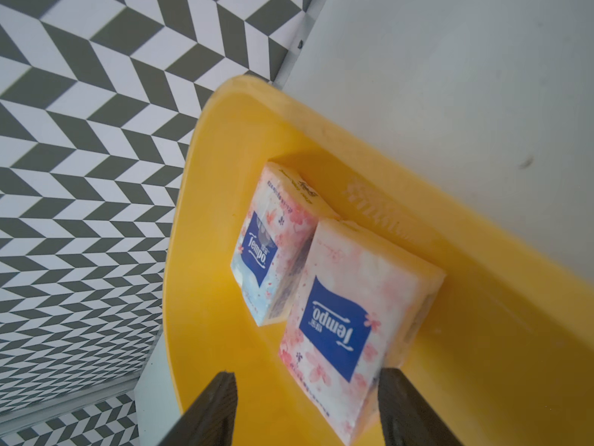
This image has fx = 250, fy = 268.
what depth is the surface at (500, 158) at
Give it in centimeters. 9.8 centimeters
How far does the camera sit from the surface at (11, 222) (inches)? 6.8 inches
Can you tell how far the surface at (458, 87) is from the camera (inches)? 4.3 inches
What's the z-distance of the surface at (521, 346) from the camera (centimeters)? 8.6 centimeters
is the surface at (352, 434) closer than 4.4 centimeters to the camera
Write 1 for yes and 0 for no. 0
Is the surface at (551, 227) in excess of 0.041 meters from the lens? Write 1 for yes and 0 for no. 1
